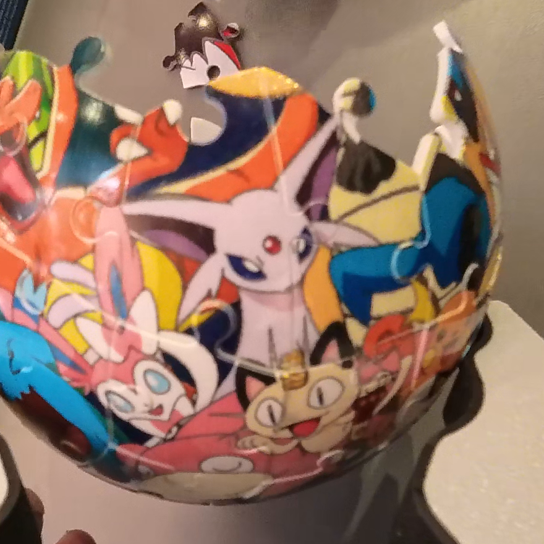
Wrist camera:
Input: The surface at <12, 220> is how far from the surface at <212, 167>?
Output: The distance from the surface at <212, 167> to the surface at <12, 220> is 3.1cm.
Input: How distant is the surface at <533, 499> from the puzzle ball at <221, 275>?
Output: Measured in 3D, the distance from the puzzle ball at <221, 275> to the surface at <533, 499> is 5.3cm.
Input: What's the distance from my viewpoint to the surface at <12, 220>?
Output: The camera's distance to the surface at <12, 220> comes out to 7.1cm.
Input: Tell me the distance from the viewpoint to the puzzle ball at <221, 275>.
Output: Looking through the camera, the puzzle ball at <221, 275> is about 6.7cm away.
Input: Kindly provide the distance between the surface at <117, 293> and the surface at <446, 0>.
Output: Going straight from the surface at <117, 293> to the surface at <446, 0> covers 19.3cm.
Input: Which is further off, the surface at <194, 520> or the surface at <533, 499>?
Output: In this photo, of the surface at <194, 520> and the surface at <533, 499>, the more distant one is the surface at <194, 520>.
Input: Could you estimate how far the surface at <212, 167> is from the camera?
Output: The surface at <212, 167> sits 6.6cm from the camera.
Input: What distance is the surface at <117, 293> from the camera at?
Output: From where the picture was taken, the surface at <117, 293> is about 6.8cm away.
